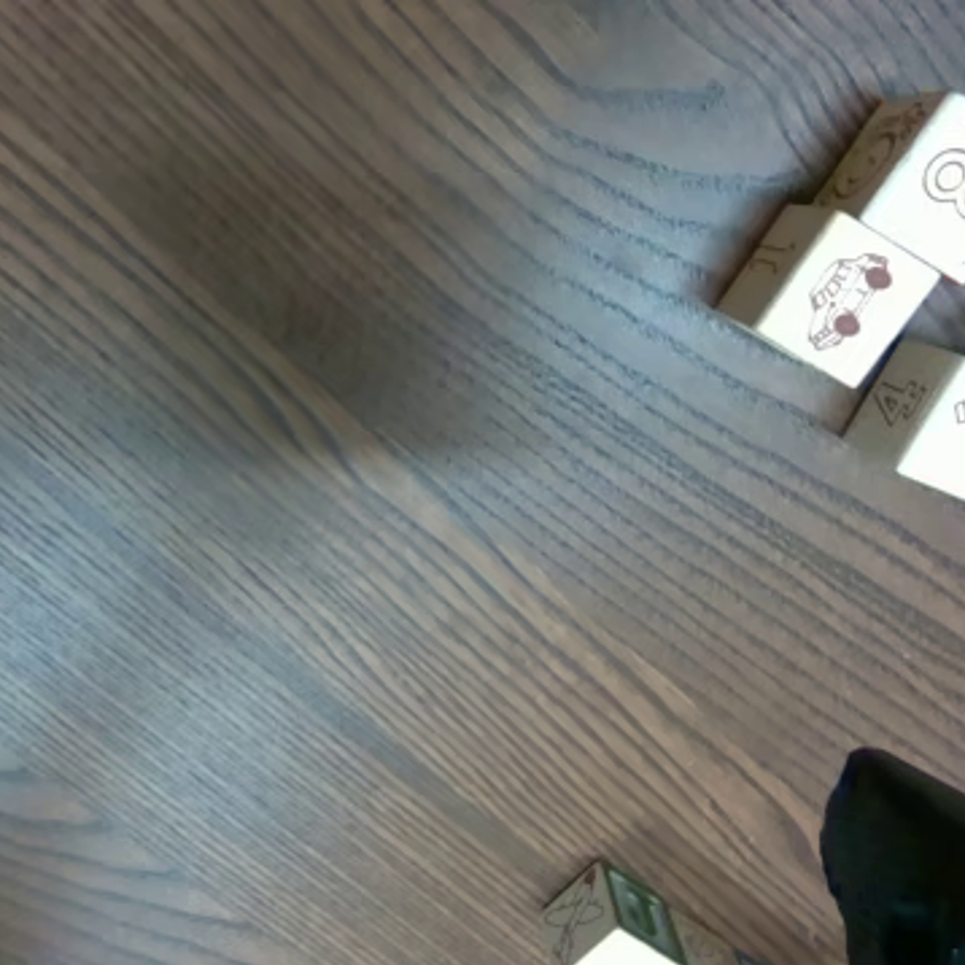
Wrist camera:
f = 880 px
1. Side of the hammer cube at <958, 421> with respect to the end effector: left or right?
right
2. Would the hand remain short of the hammer cube at <958, 421> following a 2 in forward move along its axis?
yes
